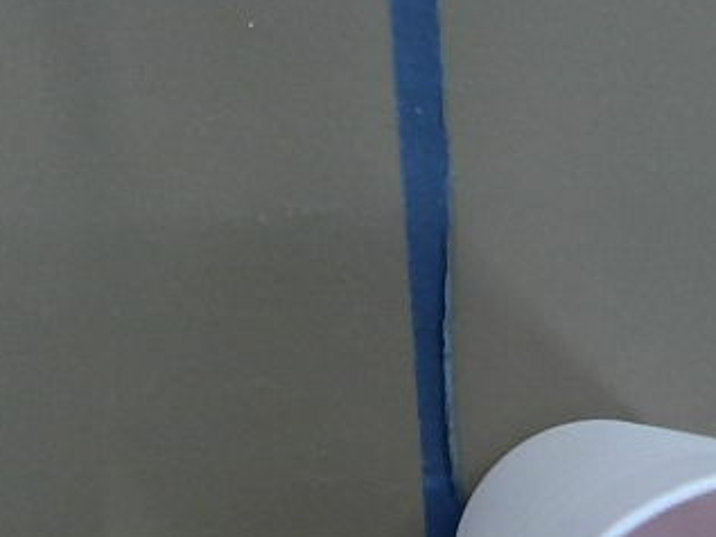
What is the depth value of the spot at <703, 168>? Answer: 214 millimetres
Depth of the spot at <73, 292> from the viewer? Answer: 206 millimetres
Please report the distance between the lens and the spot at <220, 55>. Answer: 206 millimetres
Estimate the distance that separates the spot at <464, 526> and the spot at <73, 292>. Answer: 89 millimetres
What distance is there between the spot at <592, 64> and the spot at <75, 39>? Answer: 103 millimetres
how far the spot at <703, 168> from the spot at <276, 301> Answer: 92 millimetres
